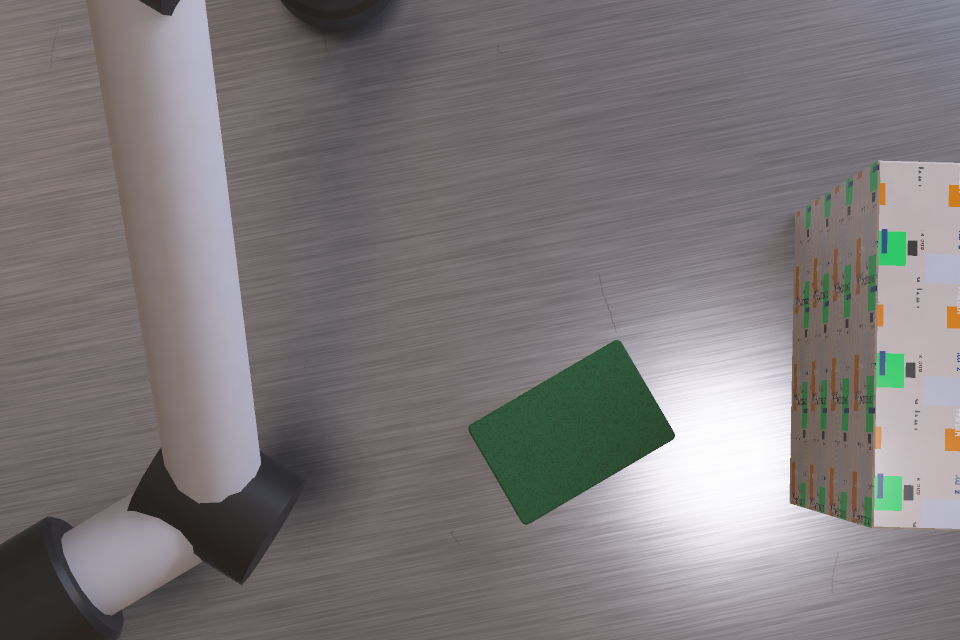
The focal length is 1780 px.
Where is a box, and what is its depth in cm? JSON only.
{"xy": [879, 349], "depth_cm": 78.6}
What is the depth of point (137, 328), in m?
1.001
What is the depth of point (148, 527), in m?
0.804
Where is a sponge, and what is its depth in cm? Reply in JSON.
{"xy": [571, 432], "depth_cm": 95.9}
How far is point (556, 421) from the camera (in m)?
0.959
